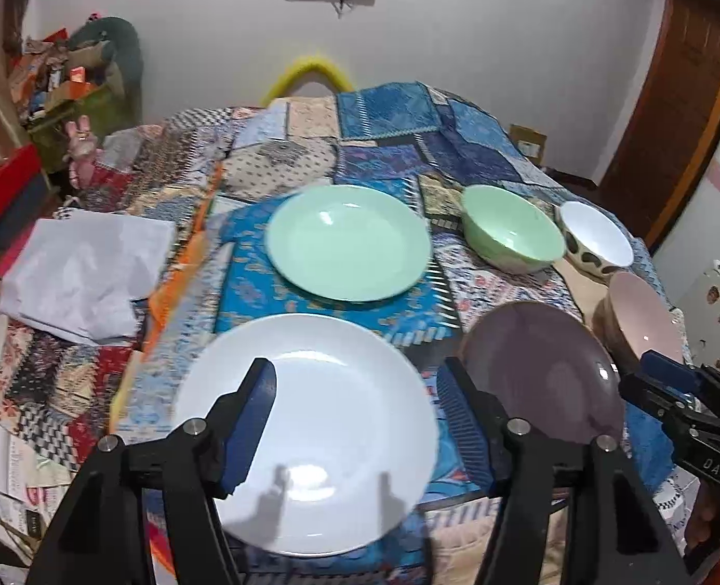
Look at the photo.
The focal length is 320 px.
<question>So how much further back is point x=126, y=262 than point x=315, y=293, then? (in millimetres)</question>
<answer>173 mm.</answer>
<question>Which is closer to the camera if you compare the white plate @ x=305, y=425 and point x=218, y=148?</question>
<answer>The white plate @ x=305, y=425.</answer>
